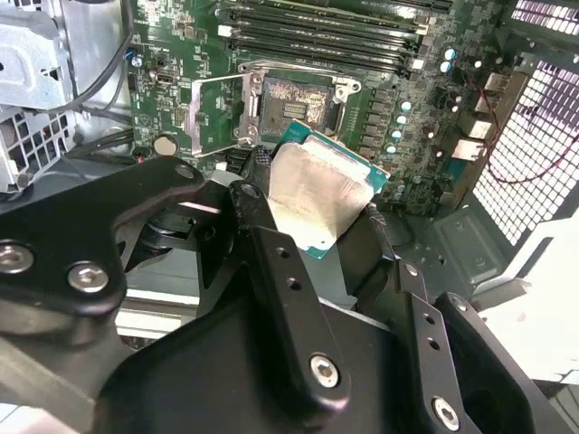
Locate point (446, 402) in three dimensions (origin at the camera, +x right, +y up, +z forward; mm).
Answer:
(30, -36, 68)

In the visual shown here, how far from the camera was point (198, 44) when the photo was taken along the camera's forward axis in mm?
284

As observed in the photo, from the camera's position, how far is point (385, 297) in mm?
109

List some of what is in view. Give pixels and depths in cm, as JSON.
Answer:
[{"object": "cpu cover", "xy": [218, 112], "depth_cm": 31.5}]

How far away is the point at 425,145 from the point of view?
328 mm

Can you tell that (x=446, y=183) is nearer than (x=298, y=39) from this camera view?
No

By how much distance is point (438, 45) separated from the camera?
279mm

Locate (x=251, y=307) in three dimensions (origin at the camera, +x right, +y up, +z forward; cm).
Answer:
(-0.8, -2.0, 7.6)

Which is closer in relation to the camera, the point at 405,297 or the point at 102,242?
the point at 102,242

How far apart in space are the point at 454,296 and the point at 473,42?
0.810 ft

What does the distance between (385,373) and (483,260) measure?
0.728 ft

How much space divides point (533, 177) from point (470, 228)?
6.5cm

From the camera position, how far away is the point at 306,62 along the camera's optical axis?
28.8 centimetres

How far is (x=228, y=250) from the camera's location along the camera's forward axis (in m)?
0.105

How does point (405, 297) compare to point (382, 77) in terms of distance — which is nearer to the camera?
point (405, 297)

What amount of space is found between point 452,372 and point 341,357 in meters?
0.030

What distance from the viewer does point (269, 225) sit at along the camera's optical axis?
0.325 ft

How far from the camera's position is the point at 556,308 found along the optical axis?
0.805 feet
